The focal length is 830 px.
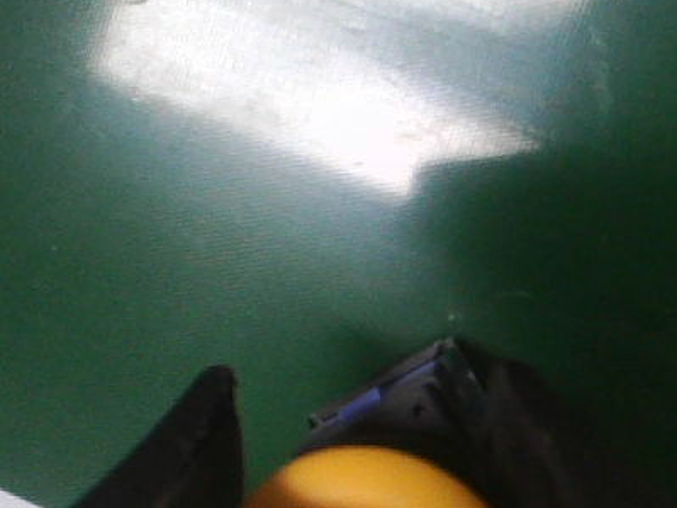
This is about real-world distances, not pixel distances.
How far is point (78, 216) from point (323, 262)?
5.4 centimetres

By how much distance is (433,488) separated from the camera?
3.71 inches

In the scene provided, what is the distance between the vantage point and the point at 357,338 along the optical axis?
0.565 ft

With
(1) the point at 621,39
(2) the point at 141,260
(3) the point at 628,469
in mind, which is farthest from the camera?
(2) the point at 141,260

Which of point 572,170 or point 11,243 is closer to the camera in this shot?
point 572,170

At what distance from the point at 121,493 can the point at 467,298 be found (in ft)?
0.318

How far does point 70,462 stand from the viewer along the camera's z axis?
18.7cm

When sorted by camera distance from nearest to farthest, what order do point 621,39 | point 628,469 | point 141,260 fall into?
point 628,469 < point 621,39 < point 141,260

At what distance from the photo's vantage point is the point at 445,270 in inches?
6.60

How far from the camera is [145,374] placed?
0.597 ft

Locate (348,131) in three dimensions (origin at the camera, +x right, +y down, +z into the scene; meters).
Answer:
(0.002, -0.025, 0.169)

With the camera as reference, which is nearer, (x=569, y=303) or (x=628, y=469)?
(x=628, y=469)

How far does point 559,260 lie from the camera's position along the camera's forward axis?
0.163m

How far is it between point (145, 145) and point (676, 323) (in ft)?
0.371

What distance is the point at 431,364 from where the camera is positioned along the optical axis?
5.79 inches

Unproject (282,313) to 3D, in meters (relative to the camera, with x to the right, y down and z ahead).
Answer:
(-0.012, 0.012, 0.175)

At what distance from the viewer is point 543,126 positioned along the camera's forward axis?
6.36 inches

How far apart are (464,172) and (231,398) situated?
0.078 metres

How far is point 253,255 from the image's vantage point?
0.175m

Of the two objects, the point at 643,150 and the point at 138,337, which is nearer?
the point at 643,150

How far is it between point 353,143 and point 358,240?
0.020 meters

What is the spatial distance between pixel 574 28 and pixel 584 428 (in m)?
0.091

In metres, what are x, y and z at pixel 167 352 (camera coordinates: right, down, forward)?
(-0.036, 0.021, 0.180)
